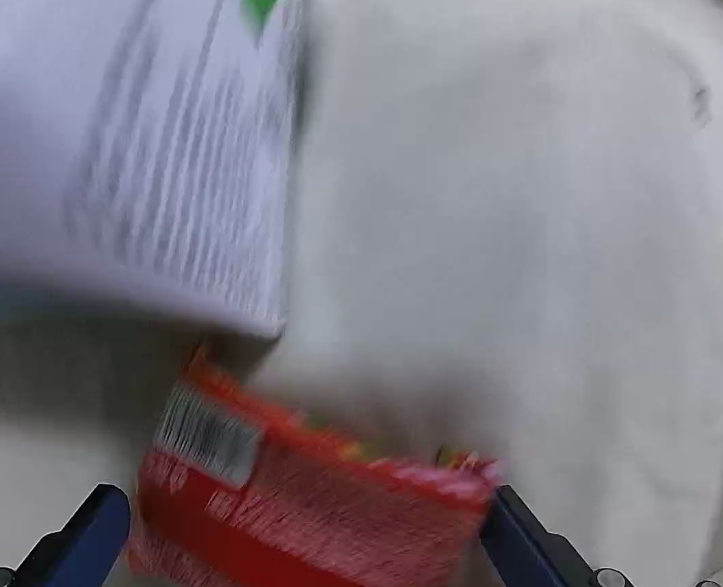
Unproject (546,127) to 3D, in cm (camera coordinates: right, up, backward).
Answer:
(6.5, 6.0, -12.9)

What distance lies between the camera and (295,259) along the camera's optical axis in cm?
12.5

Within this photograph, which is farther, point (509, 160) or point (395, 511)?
point (509, 160)

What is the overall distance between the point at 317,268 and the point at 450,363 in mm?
47

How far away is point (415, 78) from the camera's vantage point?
0.135m

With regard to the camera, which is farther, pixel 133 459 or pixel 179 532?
pixel 133 459

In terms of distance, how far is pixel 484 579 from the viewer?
0.102 metres

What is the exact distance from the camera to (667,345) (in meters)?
0.113

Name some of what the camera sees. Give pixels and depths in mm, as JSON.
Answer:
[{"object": "red snack packet", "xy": [306, 532], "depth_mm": 88}]

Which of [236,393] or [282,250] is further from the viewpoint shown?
[282,250]

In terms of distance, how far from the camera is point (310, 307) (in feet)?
0.399

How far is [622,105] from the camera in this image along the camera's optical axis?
13.1 cm

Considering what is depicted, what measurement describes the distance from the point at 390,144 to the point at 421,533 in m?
0.112

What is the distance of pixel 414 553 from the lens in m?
0.086

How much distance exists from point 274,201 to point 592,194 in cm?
10.2

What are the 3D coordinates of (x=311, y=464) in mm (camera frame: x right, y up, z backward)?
(-11, -39, -91)

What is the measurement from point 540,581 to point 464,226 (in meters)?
0.097

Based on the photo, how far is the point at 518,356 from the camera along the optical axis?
0.115 meters
